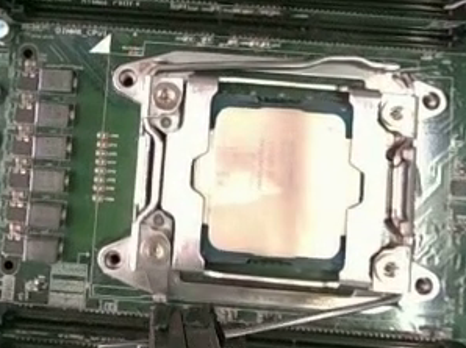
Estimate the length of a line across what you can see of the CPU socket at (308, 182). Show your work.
Real span ≈ 8.3 cm
Edges: (137, 175), (415, 187)
Span in the image = √((415 - 137)² + (187 - 175)²) = 278 px
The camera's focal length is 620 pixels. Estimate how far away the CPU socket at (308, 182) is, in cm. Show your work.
Distance from the camera = focal length · real span / span in the image = 620 · 8.3 / 278 = 18.5 cm
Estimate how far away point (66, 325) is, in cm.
18.5
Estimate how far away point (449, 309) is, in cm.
18.5
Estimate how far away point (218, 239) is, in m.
0.18
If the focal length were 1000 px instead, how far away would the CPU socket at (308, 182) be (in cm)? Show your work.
Distance from the camera = focal length · real span / span in the image = 1000 · 8.3 / 278 = 29.9 cm
